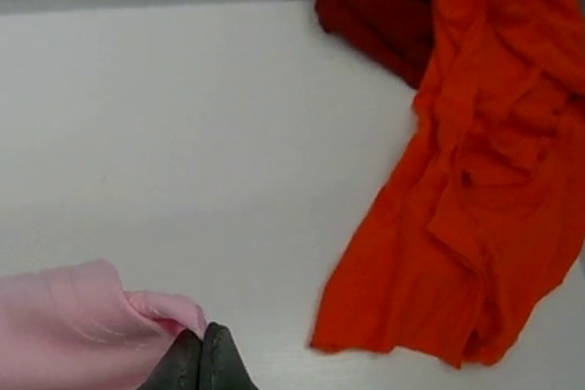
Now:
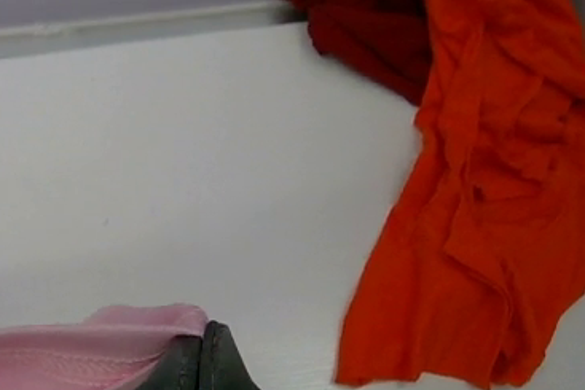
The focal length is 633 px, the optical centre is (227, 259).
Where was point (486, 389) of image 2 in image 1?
[457, 366]
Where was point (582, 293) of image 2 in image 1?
[560, 282]
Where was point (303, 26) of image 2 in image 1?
[311, 3]
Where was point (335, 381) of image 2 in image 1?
[310, 345]
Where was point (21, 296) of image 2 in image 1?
[16, 244]
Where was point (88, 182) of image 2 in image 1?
[88, 139]
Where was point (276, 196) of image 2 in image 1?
[270, 167]
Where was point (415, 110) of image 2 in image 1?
[413, 93]
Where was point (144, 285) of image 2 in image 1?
[135, 242]
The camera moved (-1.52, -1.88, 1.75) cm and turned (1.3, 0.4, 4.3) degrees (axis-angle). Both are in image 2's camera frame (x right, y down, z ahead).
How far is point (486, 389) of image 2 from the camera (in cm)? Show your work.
In image 1: (457, 366)
Lens distortion: small
Without the rotation = (457, 366) rotated by (-1.3, -0.4, -4.3) degrees = (461, 363)
Disparity in y = 363 - 389 = -26 px
Pixels from centre = 363 - 259 = 104 px
Depth = (focal length · move down - pixels from centre · move ahead) / disparity = (633 · (-1.88) - 104 · 1.75) / (-26) = (-1190.04 - 182) / (-26) = -1372.04 / (-26) = 52.8 cm
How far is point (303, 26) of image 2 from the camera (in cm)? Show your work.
In image 1: (311, 3)
Lens distortion: small
Without the rotation = (311, 3) rotated by (-1.3, -0.4, -4.3) degrees = (287, 14)
Disparity in x = 287 - 303 = -16 px
Pixels from centre = 287 - 227 = 60 px
Depth = (focal length · move right - pixels from centre · move ahead) / disparity = (633 · (-1.52) - 60 · 1.75) / (-16) = (-962.16 - 105) / (-16) = -1067.16 / (-16) = 66.7 cm
